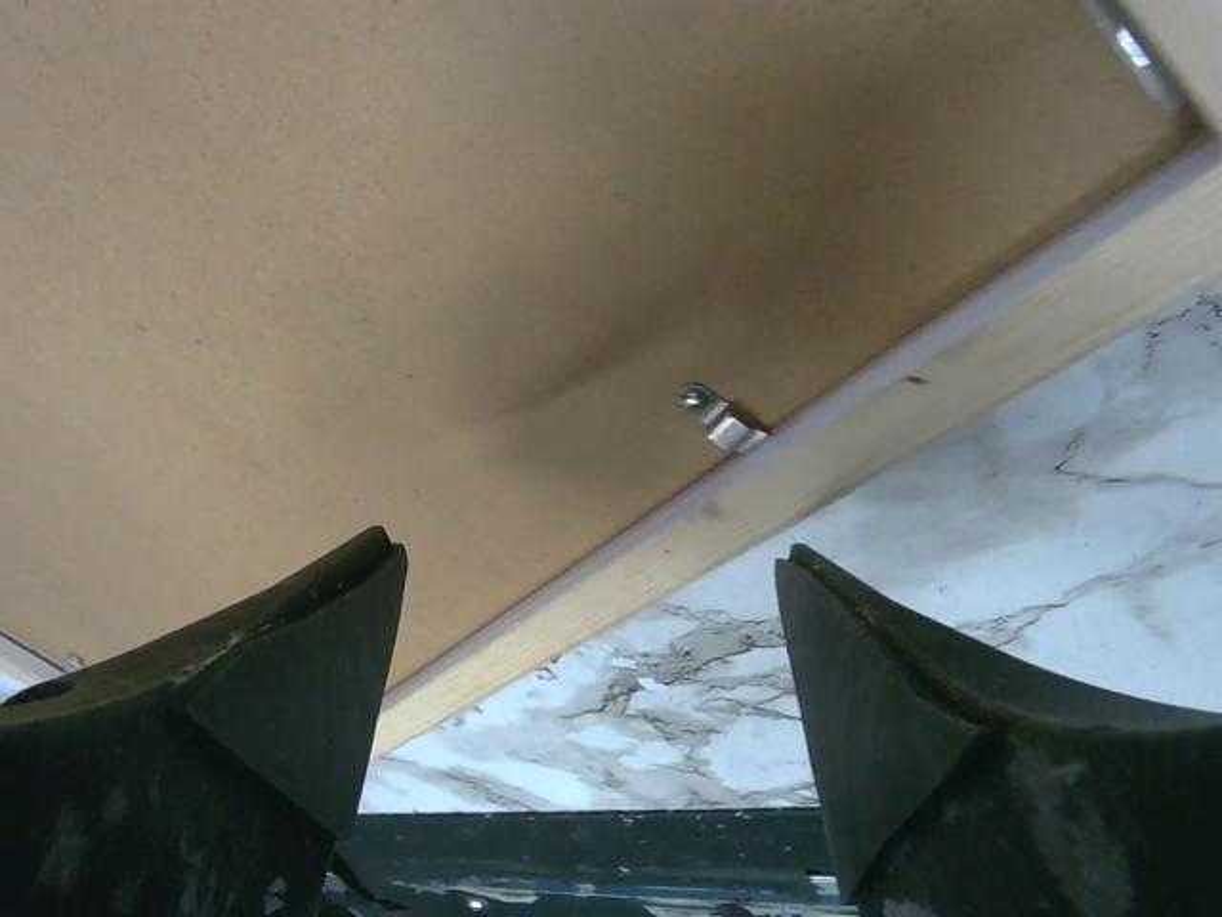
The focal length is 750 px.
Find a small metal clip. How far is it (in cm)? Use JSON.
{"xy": [732, 430], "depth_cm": 16.0}
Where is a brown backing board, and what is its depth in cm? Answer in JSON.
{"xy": [396, 266], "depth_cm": 15.7}
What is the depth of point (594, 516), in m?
0.188
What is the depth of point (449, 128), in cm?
13.6
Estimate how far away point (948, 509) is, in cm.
16.2
